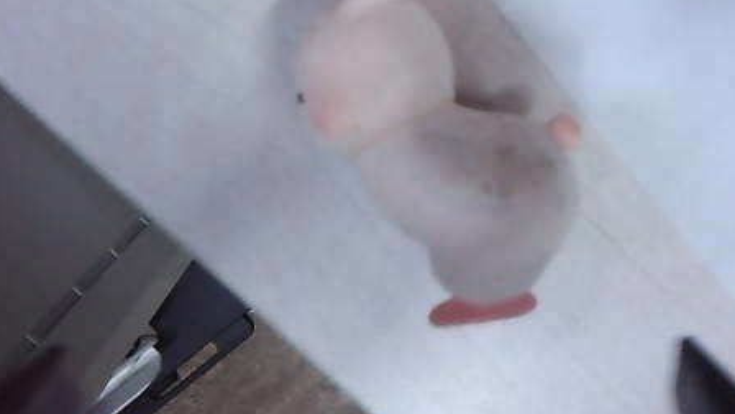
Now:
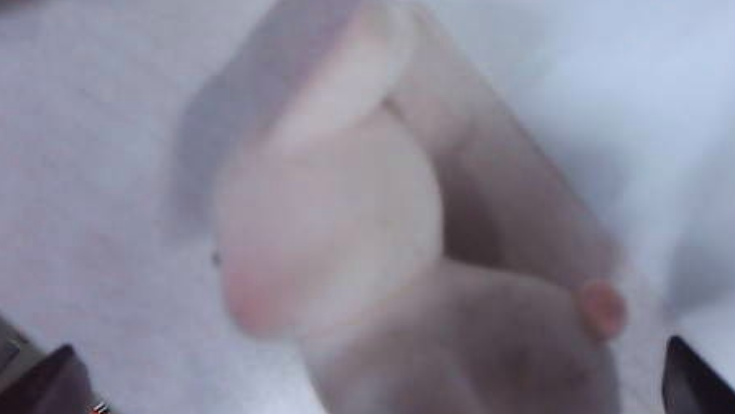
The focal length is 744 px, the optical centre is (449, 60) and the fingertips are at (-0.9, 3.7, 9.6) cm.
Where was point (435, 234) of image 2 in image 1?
[450, 79]
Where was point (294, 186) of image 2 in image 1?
[357, 36]
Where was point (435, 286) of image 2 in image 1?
[450, 111]
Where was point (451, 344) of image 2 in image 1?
[462, 140]
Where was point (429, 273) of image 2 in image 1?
[445, 103]
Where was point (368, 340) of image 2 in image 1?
[405, 141]
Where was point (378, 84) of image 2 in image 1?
out of view
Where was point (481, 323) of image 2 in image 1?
[481, 130]
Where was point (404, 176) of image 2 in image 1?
[429, 35]
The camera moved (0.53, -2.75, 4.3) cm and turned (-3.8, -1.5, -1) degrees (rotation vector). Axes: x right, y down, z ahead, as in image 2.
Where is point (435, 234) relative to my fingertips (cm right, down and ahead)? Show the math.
Same point in image 1: (450, 79)
Lens distortion: small
Without the rotation = (450, 79) rotated by (3.8, 1.5, 1) degrees = (470, 30)
Disparity in y = 30 − 234 = -204 px
Pixels from centre = 30 − 60 = -30 px
Depth = (focal length × move down − pixels from centre × move ahead) ÷ disparity = (744 × (-2.75) − (-30) × 4.3) ÷ (-204) = (-2046 − (-129)) ÷ (-204) = -1917 ÷ (-204) = 9.4 cm
Right of the camera = (x − centre x) × depth ÷ focal length = (435 − 449) × 9.4 ÷ 744 = -0.2 cm
Down from the camera = (y − centre y) × depth ÷ focal length = (234 − 60) × 9.4 ÷ 744 = 2.2 cm
From the fingertips = (right, down, depth) − fingertips = (-0.2, 2.2, 9.4) − (-0.9, 3.7, 9.6) = (0.7, -1.5, -0.2) cm
Between the fingers? maybe
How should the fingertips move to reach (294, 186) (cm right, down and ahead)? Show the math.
Same point in image 1: (357, 36)
Lens distortion: small
Without the rotation = (357, 36) rotated by (3.8, 1.5, 1) degrees = (377, -15)
Disparity in y = -15 − 186 = -201 px
Pixels from centre = -15 − 60 = -75 px
Depth = (focal length × move down − pixels from centre × move ahead) ÷ disparity = (744 × (-2.75) − (-75) × 4.3) ÷ (-201) = (-2046 − (-322.5)) ÷ (-201) = -1723.5 ÷ (-201) = 8.6 cm
Right of the camera = (x − centre x) × depth ÷ focal length = (294 − 449) × 8.6 ÷ 744 = -1.8 cm
Down from the camera = (y − centre y) × depth ÷ focal length = (186 − 60) × 8.6 ÷ 744 = 1.5 cm
From the fingertips = (right, down, depth) − fingertips = (-1.8, 1.5, 8.6) − (-0.9, 3.7, 9.6) = (-0.9, -2.2, -1.0) cm
Between the fingers? no
